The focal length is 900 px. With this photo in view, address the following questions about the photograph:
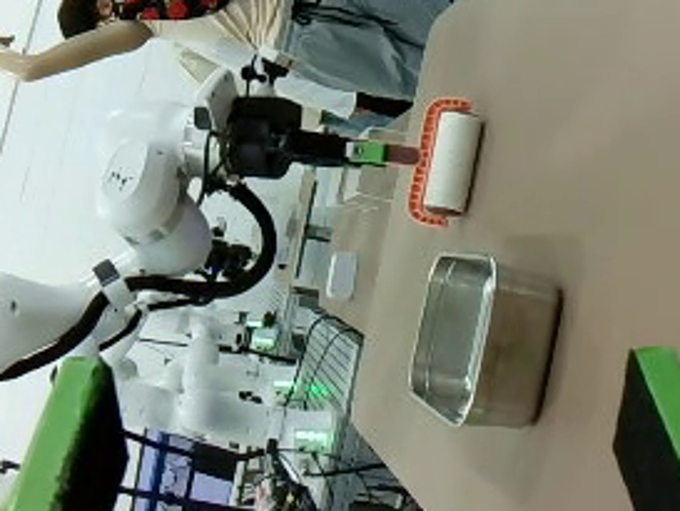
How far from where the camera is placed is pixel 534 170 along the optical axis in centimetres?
74.9

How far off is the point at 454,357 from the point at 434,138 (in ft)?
0.82

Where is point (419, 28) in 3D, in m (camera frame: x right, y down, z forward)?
(0.178, -0.508, 1.977)

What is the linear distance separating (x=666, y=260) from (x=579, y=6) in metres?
0.29

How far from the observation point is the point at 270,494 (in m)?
2.78

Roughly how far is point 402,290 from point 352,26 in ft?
3.26

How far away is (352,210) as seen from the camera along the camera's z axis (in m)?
2.50

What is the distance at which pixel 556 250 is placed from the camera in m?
0.66

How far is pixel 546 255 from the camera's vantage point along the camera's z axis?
68.1cm

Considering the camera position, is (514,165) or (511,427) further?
(514,165)

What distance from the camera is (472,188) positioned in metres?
0.91

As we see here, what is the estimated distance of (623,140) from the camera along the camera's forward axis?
58.4cm

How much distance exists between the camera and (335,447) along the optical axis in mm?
2162

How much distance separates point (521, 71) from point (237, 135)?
319mm

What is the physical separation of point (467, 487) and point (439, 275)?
0.608ft

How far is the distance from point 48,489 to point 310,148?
0.88 m

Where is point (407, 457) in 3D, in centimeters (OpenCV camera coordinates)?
(7.0, 21.6, 94.6)

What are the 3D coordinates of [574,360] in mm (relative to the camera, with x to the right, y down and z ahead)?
(158, 73, 597)

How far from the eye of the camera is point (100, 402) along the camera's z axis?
13.6 centimetres
